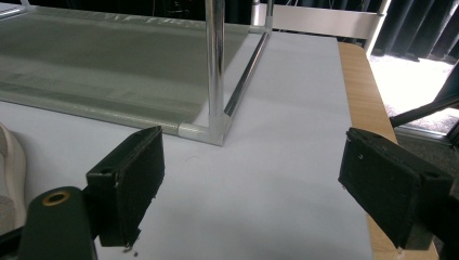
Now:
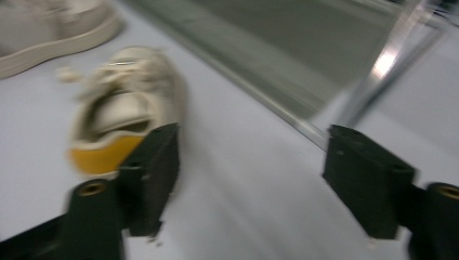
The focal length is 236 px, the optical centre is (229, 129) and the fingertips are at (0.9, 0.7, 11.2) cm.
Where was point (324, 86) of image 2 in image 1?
[192, 91]
